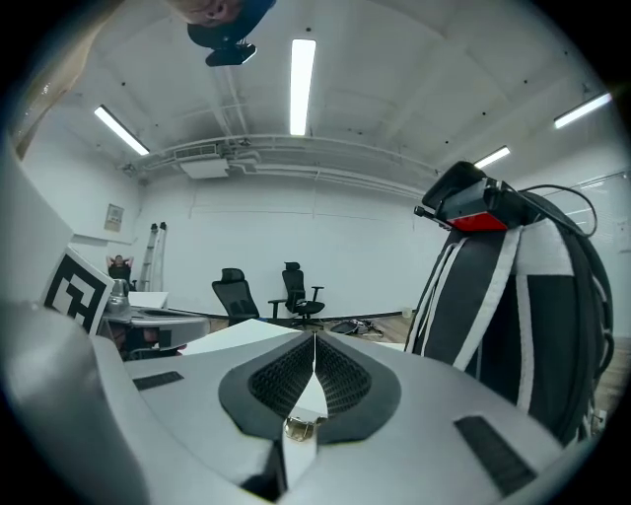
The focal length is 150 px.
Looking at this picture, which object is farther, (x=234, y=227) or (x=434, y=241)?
(x=434, y=241)

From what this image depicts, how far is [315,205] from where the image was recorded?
2913 mm

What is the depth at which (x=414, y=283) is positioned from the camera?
3.21m

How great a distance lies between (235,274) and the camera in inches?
65.38

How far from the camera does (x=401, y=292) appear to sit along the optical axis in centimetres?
313.2

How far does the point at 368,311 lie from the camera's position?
296.9 centimetres

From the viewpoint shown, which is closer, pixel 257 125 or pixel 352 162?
pixel 257 125

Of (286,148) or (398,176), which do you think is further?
(398,176)

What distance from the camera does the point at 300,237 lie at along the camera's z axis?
9.249 feet

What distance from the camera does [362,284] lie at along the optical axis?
2.98 meters

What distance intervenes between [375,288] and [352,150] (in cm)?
291.5

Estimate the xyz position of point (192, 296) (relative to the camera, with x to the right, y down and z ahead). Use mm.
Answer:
(-2452, 773, 2378)

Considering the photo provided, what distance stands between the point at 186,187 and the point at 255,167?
1.81m

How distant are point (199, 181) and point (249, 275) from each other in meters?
2.39

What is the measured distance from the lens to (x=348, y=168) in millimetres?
2854

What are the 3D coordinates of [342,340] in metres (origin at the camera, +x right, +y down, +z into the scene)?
(0.018, 0.057, 0.092)

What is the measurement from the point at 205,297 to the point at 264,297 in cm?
120.3

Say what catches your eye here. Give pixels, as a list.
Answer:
- backpack (514, 316)
